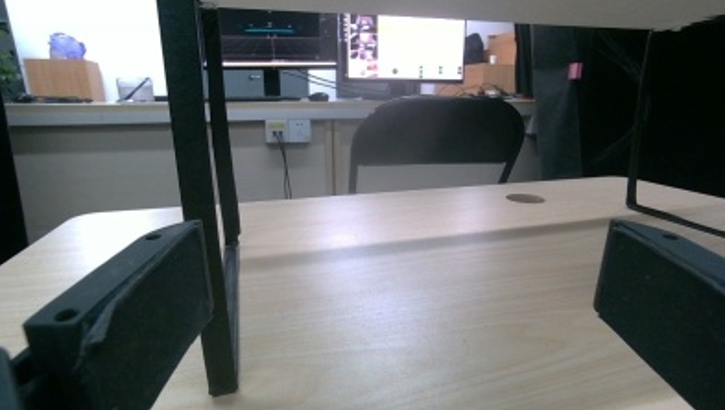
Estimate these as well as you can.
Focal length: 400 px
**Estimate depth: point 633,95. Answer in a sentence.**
Point 633,95 is at a depth of 139.7 centimetres.

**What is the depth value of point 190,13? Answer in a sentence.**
Point 190,13 lies at roughly 14.2 centimetres from the camera.

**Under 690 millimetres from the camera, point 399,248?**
yes

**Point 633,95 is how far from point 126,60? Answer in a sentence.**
A string stretched from point 126,60 to point 633,95 would measure 422.7 centimetres.

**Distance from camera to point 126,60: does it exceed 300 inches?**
no

